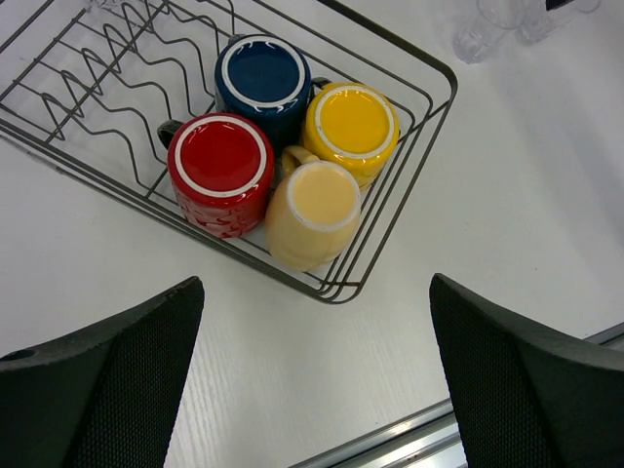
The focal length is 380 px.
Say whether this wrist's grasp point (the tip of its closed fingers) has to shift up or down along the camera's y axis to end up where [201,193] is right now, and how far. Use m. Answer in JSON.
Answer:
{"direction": "up", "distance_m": 0.050}

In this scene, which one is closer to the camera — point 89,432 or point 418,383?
point 89,432

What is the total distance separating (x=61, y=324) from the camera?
1.135 ft

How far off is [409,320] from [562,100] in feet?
1.229

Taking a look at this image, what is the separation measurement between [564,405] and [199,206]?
0.889 feet

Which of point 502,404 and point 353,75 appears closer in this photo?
point 502,404

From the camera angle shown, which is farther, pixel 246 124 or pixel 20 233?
pixel 20 233

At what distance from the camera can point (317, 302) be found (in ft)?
1.283

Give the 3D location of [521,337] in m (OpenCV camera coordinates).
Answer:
(0.045, 0.023, 0.084)

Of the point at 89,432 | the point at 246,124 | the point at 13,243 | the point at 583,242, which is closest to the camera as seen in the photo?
the point at 89,432

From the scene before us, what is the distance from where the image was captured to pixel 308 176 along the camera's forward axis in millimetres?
286

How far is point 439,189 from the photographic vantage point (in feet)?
1.466

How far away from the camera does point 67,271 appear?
35.7cm

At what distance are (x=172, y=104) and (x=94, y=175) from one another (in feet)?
0.353

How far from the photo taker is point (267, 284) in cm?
38.7

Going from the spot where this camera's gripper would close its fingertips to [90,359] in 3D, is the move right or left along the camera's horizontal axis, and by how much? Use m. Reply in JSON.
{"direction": "left", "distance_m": 0.045}

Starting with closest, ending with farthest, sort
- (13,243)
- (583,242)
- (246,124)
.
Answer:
(246,124) < (13,243) < (583,242)

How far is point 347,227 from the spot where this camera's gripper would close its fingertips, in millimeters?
140

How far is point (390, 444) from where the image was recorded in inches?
14.57

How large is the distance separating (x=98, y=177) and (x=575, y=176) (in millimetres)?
560

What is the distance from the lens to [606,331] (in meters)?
0.439

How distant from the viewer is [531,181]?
47.1 centimetres

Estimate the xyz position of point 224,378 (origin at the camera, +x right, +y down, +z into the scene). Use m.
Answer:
(-0.088, 0.135, 0.359)

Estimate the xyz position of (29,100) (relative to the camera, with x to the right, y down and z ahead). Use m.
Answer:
(-0.289, -0.135, 0.379)

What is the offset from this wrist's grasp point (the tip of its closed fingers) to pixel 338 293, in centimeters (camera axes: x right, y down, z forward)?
(2.1, 3.6, 20.9)

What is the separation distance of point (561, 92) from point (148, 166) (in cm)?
53.5

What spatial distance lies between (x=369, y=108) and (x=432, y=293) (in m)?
0.229
